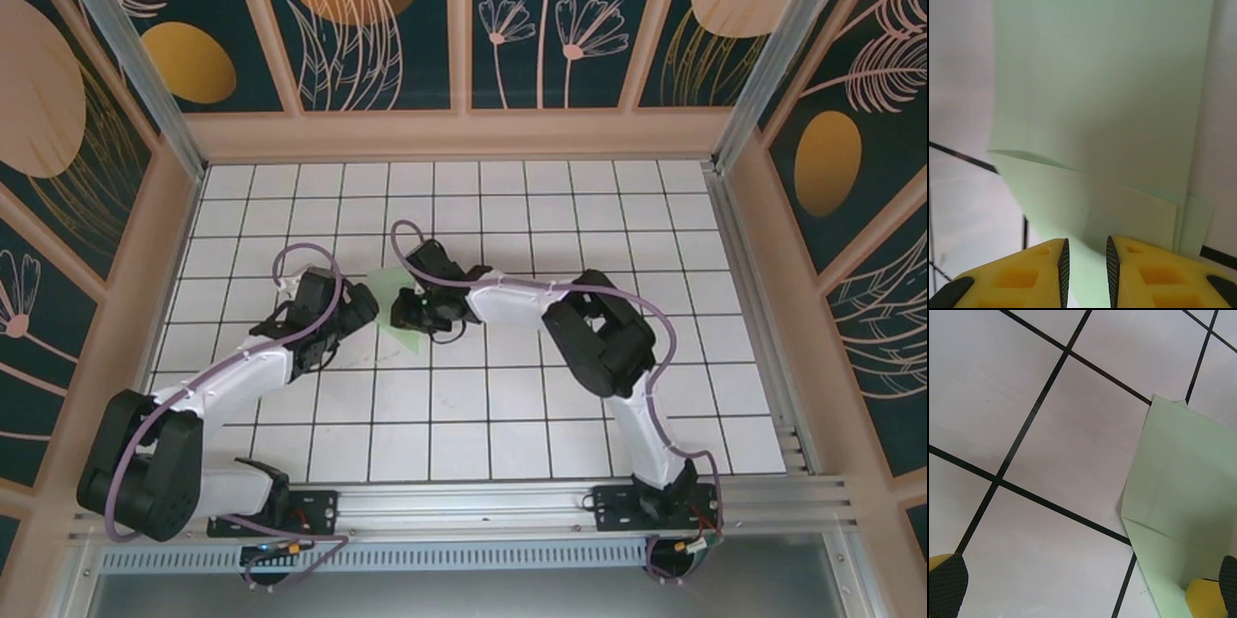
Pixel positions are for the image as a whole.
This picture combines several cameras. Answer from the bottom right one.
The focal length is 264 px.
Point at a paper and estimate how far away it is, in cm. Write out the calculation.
Pixel: (1191, 489)
Edges: (1154, 603), (1204, 416)
Apparent size = sqrt((1204 - 1154)^2 + (603 - 416)^2) = 194 px
Real size: about 14.7 cm
Distance = focal length * real size / apparent size = 264 * 14.7 / 194 = 20.0 cm
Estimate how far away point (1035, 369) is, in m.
0.17
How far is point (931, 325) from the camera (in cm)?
15.2
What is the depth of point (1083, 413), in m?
0.18
